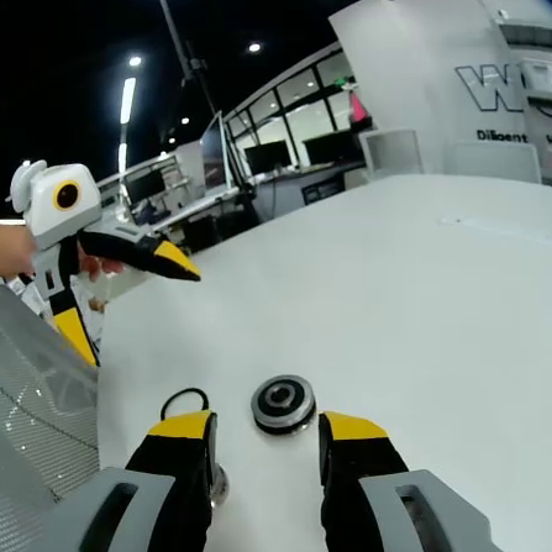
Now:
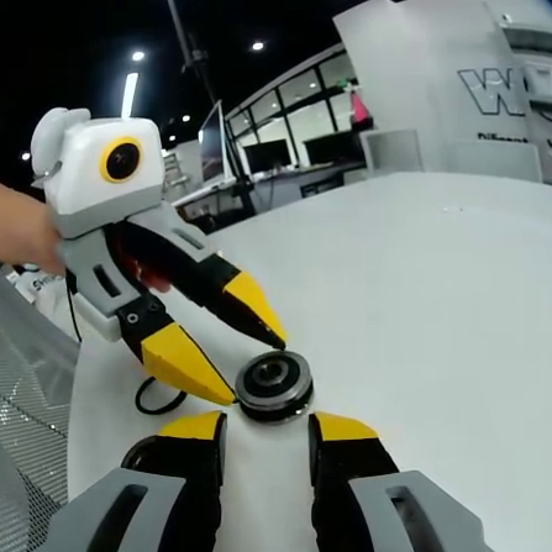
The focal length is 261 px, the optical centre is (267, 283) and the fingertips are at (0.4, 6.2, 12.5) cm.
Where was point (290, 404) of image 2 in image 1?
[297, 421]
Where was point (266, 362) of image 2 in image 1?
[276, 385]
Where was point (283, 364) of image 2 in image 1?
[290, 388]
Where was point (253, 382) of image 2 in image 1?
[266, 403]
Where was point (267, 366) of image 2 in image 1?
[277, 389]
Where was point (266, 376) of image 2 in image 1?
[276, 398]
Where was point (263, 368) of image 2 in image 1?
[274, 391]
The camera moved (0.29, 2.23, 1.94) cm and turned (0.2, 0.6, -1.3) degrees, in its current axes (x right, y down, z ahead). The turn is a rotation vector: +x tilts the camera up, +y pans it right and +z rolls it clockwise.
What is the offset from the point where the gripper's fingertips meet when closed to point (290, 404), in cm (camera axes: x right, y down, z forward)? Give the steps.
Match in image 1: (297, 421)
Lens distortion: too large to triangulate
Estimated depth ≈ 12.0 cm
Right of the camera ≈ 1.2 cm
Down from the camera ≈ 6.0 cm
Offset = (right, down, depth) - fingertips = (1.2, 6.0, 12.0) - (0.4, 6.2, 12.5) = (0.8, -0.2, -0.5) cm
Would the fingertips close on that exact spot? yes
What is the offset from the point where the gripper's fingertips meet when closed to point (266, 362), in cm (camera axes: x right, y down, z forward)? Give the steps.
Match in image 1: (276, 385)
Lens distortion: too large to triangulate
Estimated depth ≈ 14.3 cm
Right of the camera = (x - centre x) · depth / focal length = (266 - 267) · 14.3 / 261 = -0.1 cm
Down from the camera = (y - centre y) · depth / focal length = (362 - 283) · 14.3 / 261 = 4.3 cm
Offset = (right, down, depth) - fingertips = (-0.1, 4.3, 14.3) - (0.4, 6.2, 12.5) = (-0.5, -1.9, 1.8) cm
Would the fingertips close on that exact spot? no
